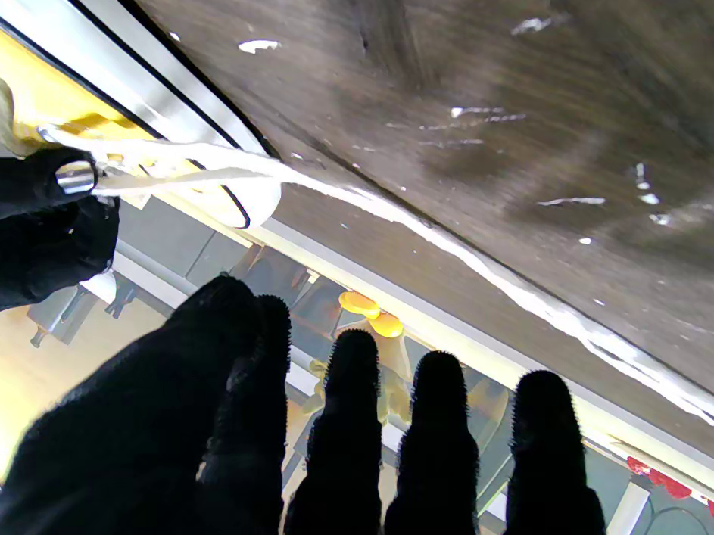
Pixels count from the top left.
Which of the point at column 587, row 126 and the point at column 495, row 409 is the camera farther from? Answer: The point at column 495, row 409 is the more distant one.
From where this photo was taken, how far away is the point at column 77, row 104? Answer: Approximately 16.1 cm.
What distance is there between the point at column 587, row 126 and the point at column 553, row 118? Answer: About 0.7 cm.
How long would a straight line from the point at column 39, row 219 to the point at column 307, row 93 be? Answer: That's roughly 15.7 cm.
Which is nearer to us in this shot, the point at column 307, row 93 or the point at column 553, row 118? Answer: The closer one is the point at column 553, row 118.
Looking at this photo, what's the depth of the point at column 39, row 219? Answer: About 19.9 cm.
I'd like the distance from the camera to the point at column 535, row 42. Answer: It's 7.4 cm away.
